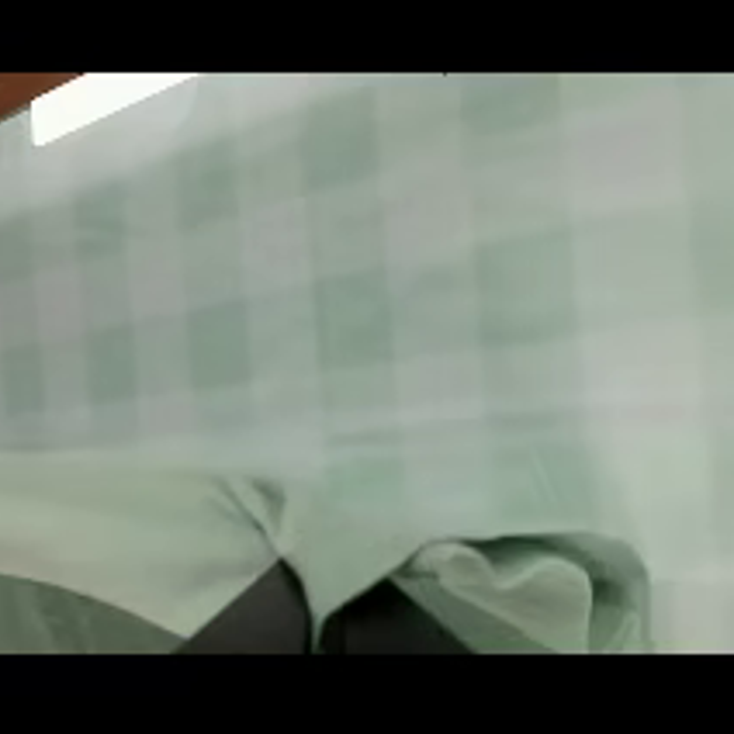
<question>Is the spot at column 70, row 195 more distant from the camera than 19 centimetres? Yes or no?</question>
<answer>Yes.</answer>
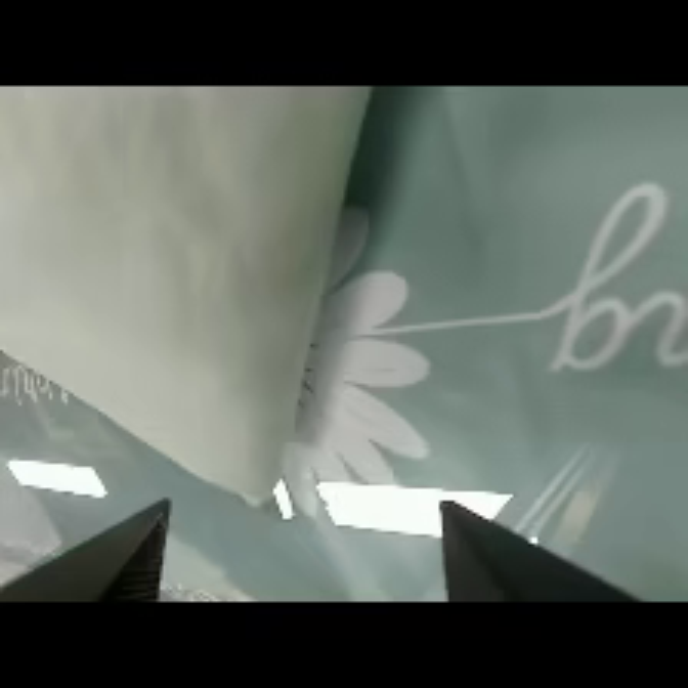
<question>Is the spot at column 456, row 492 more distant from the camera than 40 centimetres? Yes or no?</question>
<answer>No.</answer>
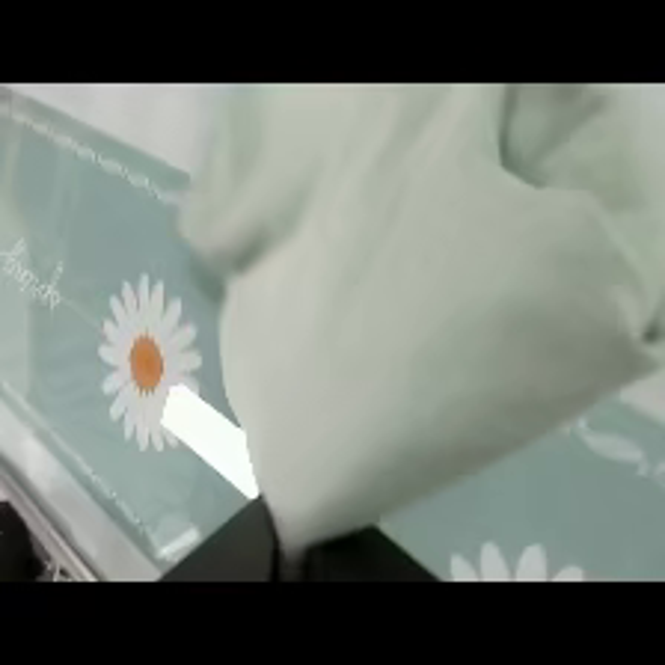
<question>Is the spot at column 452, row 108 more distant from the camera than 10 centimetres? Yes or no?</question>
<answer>Yes.</answer>
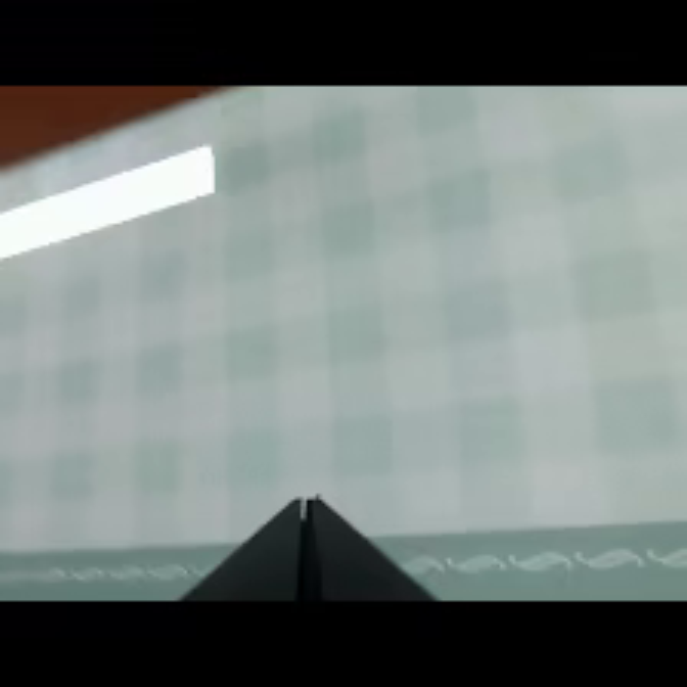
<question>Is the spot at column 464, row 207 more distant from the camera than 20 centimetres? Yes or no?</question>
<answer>Yes.</answer>
